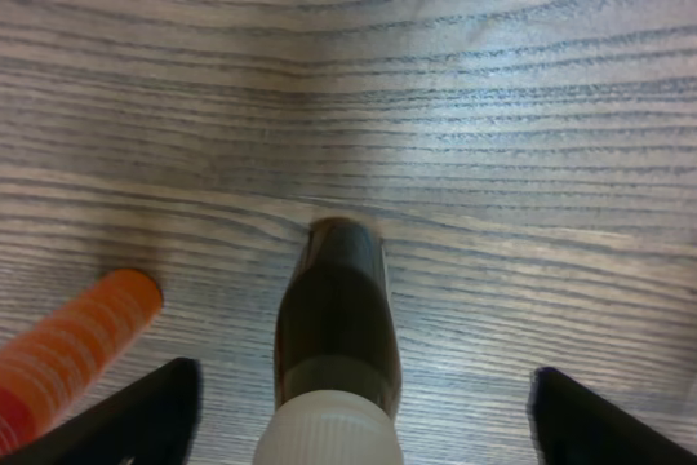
(1) The orange tube vs. the white cap — which is nearer the gripper?
[A] the orange tube
[B] the white cap
Solution: [B] the white cap
